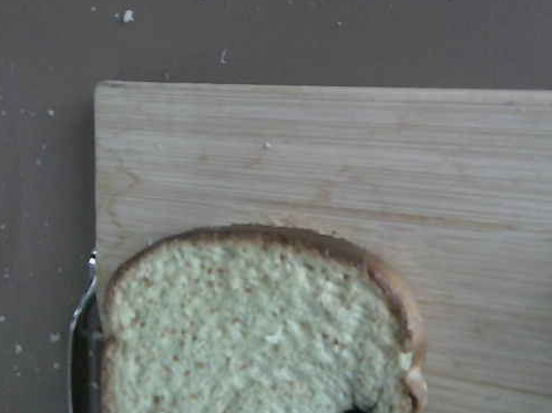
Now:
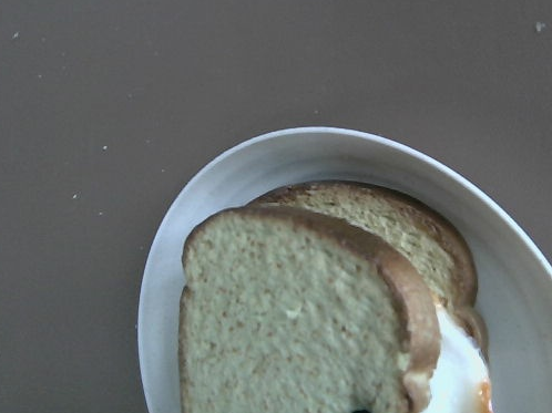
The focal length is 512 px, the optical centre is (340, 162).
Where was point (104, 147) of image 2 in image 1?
out of view
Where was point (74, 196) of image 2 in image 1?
out of view
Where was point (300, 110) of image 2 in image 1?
out of view
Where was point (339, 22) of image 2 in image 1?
out of view
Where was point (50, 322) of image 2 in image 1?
out of view
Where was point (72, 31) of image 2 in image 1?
out of view
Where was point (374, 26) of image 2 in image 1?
out of view
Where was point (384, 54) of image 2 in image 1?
out of view
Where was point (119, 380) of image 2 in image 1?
out of view
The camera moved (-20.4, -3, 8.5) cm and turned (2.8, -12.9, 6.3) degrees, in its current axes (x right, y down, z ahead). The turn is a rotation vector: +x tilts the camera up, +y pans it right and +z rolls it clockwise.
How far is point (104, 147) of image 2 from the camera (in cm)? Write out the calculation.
In image 1: out of view, so can't triangulate
Depth by eye ≈ 29.4 cm
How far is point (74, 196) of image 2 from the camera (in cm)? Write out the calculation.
In image 1: out of view, so can't triangulate
Depth by eye ≈ 31.1 cm
